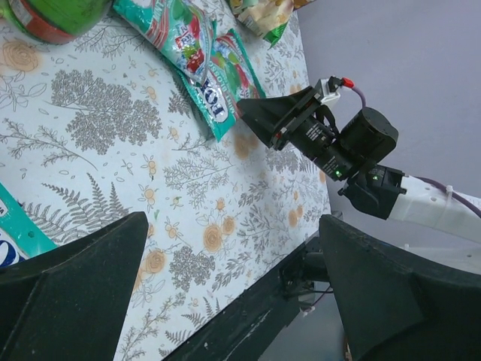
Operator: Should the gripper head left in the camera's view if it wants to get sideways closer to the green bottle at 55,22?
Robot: yes
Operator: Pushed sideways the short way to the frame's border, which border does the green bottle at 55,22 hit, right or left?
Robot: left
